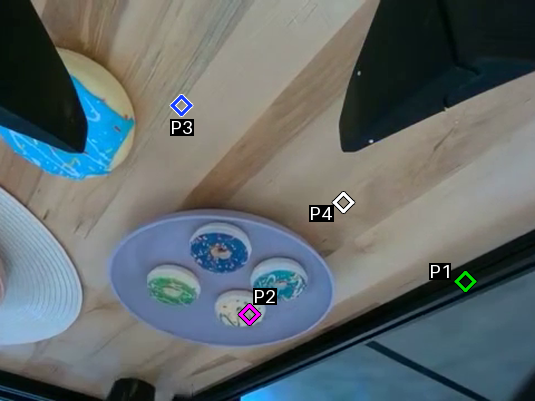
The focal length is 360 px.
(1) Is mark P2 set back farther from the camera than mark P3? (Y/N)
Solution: Y
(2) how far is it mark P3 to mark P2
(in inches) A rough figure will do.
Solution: 8
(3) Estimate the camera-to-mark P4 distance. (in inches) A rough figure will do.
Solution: 11
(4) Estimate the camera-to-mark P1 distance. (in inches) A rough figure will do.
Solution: 12
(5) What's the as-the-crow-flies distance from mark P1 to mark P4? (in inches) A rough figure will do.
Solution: 5
